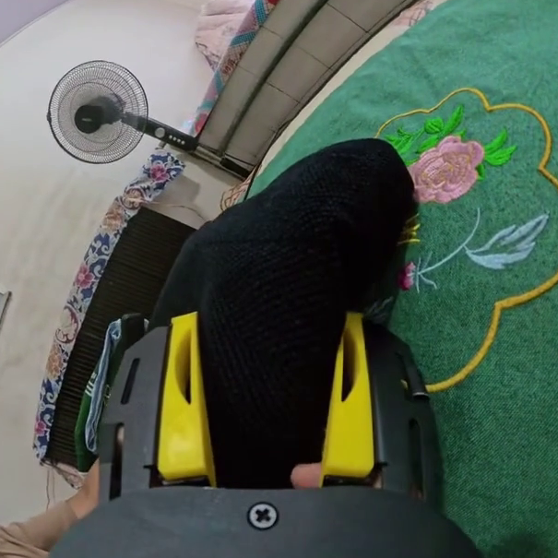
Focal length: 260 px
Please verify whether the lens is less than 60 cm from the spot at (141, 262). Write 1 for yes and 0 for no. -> 0
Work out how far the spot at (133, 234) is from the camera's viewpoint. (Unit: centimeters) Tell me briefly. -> The spot at (133, 234) has a depth from the camera of 141.7 cm.
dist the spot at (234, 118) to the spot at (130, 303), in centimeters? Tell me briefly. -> The distance from the spot at (234, 118) to the spot at (130, 303) is 126.3 cm.
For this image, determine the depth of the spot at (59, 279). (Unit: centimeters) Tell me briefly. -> Along the camera's viewing axis, the spot at (59, 279) is 124.7 cm out.
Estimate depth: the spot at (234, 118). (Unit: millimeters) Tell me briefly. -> From the viewpoint of this photo, the spot at (234, 118) is 1428 mm away.
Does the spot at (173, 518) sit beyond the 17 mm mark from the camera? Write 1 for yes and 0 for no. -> 1
